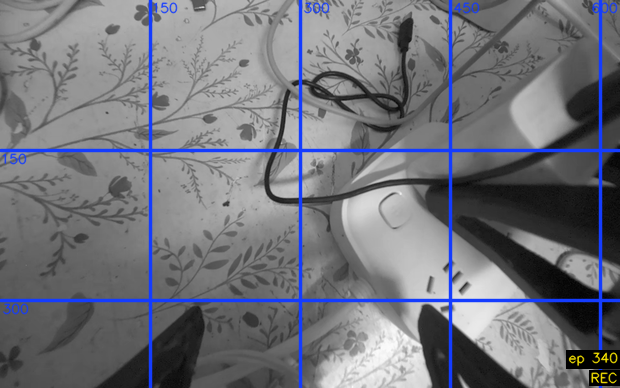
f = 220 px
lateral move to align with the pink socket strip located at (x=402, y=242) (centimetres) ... 4.9 to the right
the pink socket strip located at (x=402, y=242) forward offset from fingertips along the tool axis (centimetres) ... 2.8
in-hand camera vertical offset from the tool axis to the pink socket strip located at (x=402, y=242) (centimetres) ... 1.6 up
